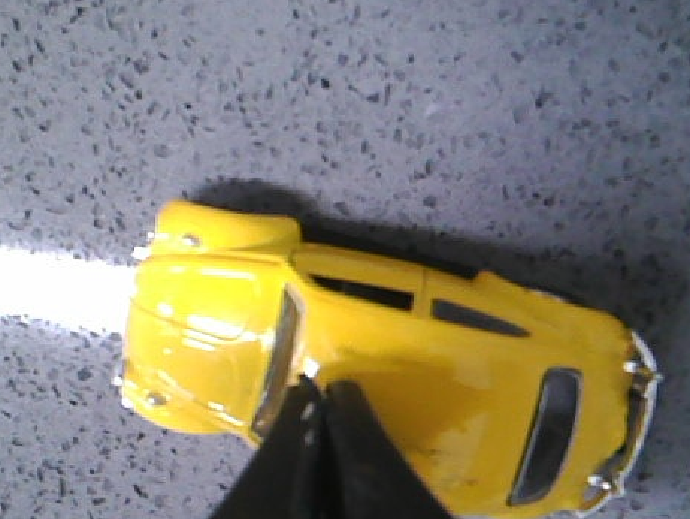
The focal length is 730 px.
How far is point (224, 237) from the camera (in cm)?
14.0
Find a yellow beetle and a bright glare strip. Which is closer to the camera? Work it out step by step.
Yellow beetle: at (511, 392), depth ≈ 12.7 cm
Bright glare strip: at (63, 290), depth ≈ 16.9 cm
Compare the depths: 12.7 < 16.9
Closer: yellow beetle
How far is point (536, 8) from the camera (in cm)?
15.2
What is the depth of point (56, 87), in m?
0.164
